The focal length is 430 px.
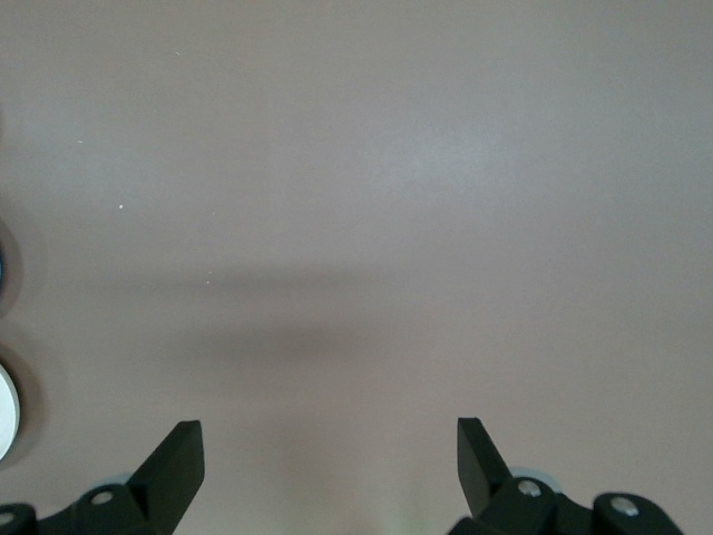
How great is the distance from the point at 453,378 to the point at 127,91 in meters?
0.600

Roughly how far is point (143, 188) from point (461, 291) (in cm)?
46.5

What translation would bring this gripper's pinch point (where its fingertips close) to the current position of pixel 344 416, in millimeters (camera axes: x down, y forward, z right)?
(157, 470, -11)

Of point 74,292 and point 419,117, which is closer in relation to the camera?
point 419,117

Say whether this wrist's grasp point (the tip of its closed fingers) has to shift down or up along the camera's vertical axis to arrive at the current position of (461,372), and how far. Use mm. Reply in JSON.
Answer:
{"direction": "down", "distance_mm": 89}

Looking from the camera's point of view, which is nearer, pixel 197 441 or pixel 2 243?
pixel 197 441

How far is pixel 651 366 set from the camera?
60.3 cm

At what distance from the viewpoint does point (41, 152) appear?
0.593m

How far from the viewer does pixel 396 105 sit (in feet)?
1.856

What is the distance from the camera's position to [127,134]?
1.919 ft

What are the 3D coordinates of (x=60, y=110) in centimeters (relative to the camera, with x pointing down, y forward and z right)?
(-21.7, 58.4, -40.8)

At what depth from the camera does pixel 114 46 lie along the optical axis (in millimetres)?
569

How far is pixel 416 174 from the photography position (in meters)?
0.578

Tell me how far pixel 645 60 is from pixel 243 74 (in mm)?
519

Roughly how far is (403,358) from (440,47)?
42.0 cm

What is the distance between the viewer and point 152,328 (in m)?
0.625

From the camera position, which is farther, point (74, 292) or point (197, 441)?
point (74, 292)

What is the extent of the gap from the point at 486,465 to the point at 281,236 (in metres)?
0.511

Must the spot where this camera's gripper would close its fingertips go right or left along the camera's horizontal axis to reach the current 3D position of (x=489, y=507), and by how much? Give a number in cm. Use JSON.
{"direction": "right", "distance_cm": 4.1}

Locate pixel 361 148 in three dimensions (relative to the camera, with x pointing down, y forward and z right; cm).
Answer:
(-16.1, 57.6, 0.3)

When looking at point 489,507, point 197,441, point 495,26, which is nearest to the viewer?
point 489,507

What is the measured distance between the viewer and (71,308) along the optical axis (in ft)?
2.054

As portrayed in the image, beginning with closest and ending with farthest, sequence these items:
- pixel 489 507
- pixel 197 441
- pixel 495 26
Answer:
pixel 489 507, pixel 197 441, pixel 495 26

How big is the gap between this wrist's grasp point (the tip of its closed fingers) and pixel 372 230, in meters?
0.443

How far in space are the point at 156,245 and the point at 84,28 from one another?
300 mm

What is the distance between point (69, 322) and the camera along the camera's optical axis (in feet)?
2.066

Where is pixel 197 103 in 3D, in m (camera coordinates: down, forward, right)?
(-0.223, 0.576, -0.217)
